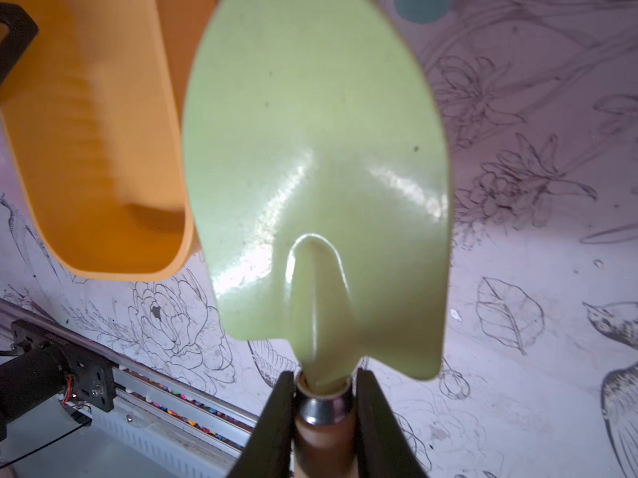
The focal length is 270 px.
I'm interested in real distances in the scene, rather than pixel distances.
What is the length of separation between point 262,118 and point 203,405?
329mm

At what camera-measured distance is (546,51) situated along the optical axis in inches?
5.01

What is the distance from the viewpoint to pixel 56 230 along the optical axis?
8.39 inches

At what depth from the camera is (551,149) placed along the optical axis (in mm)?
135

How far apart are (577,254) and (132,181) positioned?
334mm

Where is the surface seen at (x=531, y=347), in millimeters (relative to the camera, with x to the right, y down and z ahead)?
(129, 61, 161)

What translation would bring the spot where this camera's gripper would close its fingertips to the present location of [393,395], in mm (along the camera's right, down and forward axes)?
(53, 62, 109)

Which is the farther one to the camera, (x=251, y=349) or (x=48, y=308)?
(x=48, y=308)

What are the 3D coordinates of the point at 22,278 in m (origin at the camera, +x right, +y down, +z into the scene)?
(-0.410, 0.051, 0.384)

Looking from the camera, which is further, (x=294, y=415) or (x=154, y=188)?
(x=154, y=188)

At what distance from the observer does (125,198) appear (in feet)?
0.84

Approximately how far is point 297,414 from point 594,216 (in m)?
0.17

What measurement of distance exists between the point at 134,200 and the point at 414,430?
0.988ft

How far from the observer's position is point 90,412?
1.307 ft

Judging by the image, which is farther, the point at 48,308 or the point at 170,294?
the point at 48,308

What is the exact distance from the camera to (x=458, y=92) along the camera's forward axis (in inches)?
5.68

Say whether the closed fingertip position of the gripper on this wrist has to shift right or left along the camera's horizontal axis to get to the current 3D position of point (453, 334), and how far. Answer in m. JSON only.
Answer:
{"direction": "right", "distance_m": 0.086}

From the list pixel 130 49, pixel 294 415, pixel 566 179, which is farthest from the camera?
pixel 130 49

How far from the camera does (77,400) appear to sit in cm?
38.8

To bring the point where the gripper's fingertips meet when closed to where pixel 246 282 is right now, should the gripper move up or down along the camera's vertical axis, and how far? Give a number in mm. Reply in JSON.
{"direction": "up", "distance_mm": 37}

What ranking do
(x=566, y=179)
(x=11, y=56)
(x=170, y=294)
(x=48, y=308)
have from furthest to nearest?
(x=48, y=308) > (x=170, y=294) > (x=11, y=56) > (x=566, y=179)

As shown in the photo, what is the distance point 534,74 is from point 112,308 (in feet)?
1.39

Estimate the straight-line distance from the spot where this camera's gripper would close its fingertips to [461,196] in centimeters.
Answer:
12.4

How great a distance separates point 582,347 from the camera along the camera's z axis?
15.0 centimetres

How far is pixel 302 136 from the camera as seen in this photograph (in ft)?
0.20

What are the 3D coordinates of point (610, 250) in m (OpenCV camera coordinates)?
(0.151, 0.006, 0.135)
